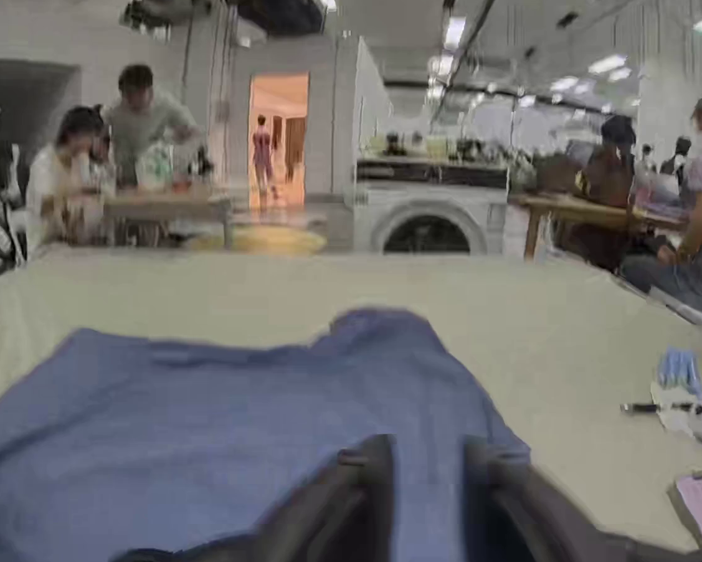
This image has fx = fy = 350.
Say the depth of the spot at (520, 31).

6101 millimeters

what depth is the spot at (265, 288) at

772 millimeters

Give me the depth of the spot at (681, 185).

1241 millimeters

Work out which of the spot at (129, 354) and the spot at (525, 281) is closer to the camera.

the spot at (129, 354)

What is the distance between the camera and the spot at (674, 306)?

897 millimeters

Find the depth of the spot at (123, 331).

558 millimeters

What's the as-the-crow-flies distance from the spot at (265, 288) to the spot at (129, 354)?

347 millimeters

